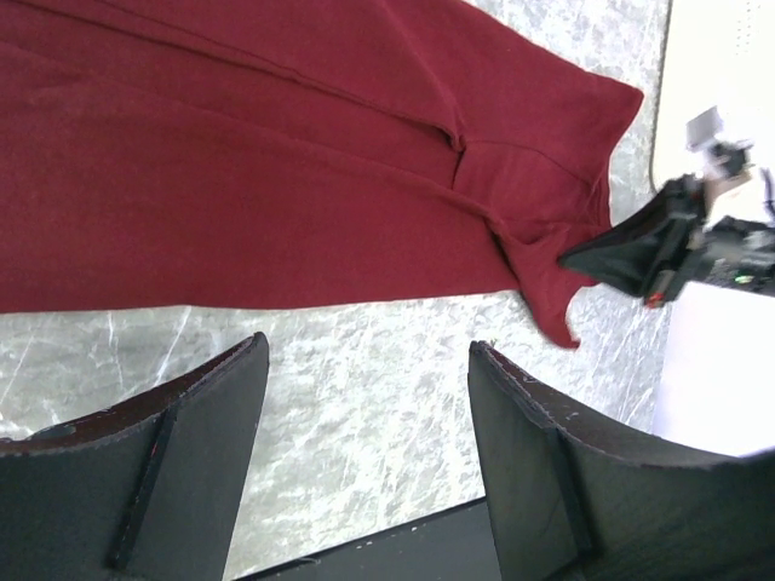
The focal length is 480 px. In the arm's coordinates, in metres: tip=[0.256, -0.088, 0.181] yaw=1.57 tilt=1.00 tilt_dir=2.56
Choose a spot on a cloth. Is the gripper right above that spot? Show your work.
Cloth: pixel (240, 154)
Where the gripper would land: (192, 299)
Offset right in the picture ≈ 0.030 m
Offset up in the picture ≈ 0.086 m
Picture right, in the arm's axes = (cos(yaw), sin(yaw)) = (cos(1.57), sin(1.57)) = (0.001, 1.000)
Picture up, in the arm's axes = (-sin(yaw), cos(yaw)) = (-1.000, 0.001)
Move = offset right × picture right + offset up × picture up = 0.030 × (0.001, 1.000) + 0.086 × (-1.000, 0.001) = (-0.086, 0.030) m
New position = tip + move = (0.256, -0.088) + (-0.086, 0.030) = (0.170, -0.058) m
Distance to move = √((-0.086)² + 0.030²) = 0.091 m
Lined up (within 0.02 m)? 0.091 ≥ 0.02, so no
